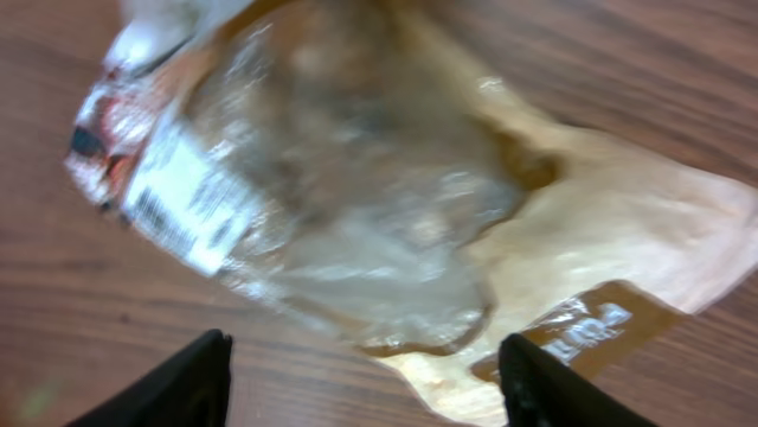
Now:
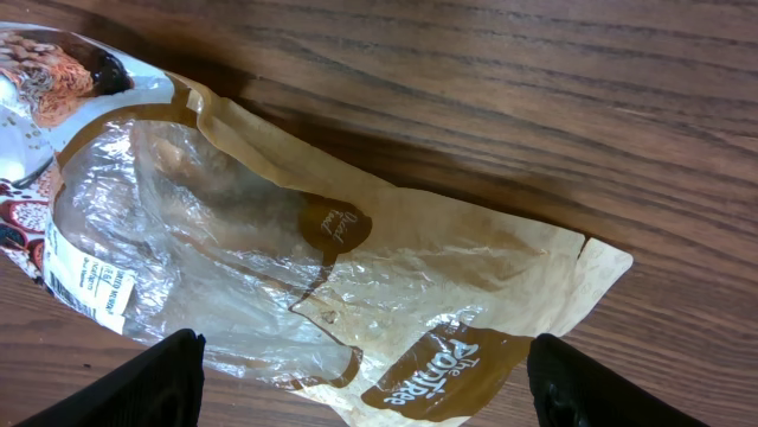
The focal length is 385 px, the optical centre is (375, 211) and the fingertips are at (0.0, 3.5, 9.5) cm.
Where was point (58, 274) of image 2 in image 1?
[157, 193]
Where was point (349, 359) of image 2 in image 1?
[475, 322]
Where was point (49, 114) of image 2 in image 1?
out of view
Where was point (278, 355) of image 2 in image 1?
[384, 314]
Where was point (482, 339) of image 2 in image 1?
[638, 306]
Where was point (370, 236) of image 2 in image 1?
[566, 173]
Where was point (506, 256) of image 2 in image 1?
[698, 213]
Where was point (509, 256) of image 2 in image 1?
[700, 213]
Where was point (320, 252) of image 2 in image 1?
[517, 181]
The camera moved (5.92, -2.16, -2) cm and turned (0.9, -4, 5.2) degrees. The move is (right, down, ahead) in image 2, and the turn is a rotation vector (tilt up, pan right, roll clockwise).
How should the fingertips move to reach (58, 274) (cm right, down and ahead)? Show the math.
In image 1: (157, 193)
Lens distortion: small
Without the rotation = (157, 193) rotated by (-0.9, 4, -5.2) degrees = (191, 218)
Disparity in x = 191 - 58 = 133 px
Pixels from centre = 191 - 375 = -184 px
Depth = (focal length * move right - pixels from centre * move ahead) / disparity = (385 * 5.92 - (-184) * (-2)) / 133 = (2279.2 - 368) / 133 = 1911.2 / 133 = 14.4 cm
Right of the camera = (x - centre x) * depth / focal length = (58 - 375) * 14.4 / 385 = -11.9 cm
Down from the camera = (y - centre y) * depth / focal length = (274 - 211) * 14.4 / 385 = 2.4 cm
From the fingertips = (right, down, depth) - fingertips = (-11.9, 2.4, 14.4) - (0.0, 3.5, 9.5) = (-11.9, -1.1, 4.9) cm
Is that point where the fingertips would close? no
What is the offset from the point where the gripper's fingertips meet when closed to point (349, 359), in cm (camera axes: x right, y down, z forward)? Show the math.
In image 1: (475, 322)
Lens distortion: small
Without the rotation = (475, 322) rotated by (-0.9, 4, -5.2) degrees = (515, 320)
Disparity in x = 515 - 349 = 166 px
Pixels from centre = 515 - 375 = 140 px
Depth = (focal length * move right - pixels from centre * move ahead) / disparity = (385 * 5.92 - 140 * (-2)) / 166 = (2279.2 - (-280)) / 166 = 2559.2 / 166 = 15.4 cm
Right of the camera = (x - centre x) * depth / focal length = (349 - 375) * 15.4 / 385 = -1.0 cm
Down from the camera = (y - centre y) * depth / focal length = (359 - 211) * 15.4 / 385 = 5.9 cm
From the fingertips = (right, down, depth) - fingertips = (-1.0, 5.9, 15.4) - (0.0, 3.5, 9.5) = (-1.0, 2.4, 5.9) cm
Is that point where the fingertips would close? no
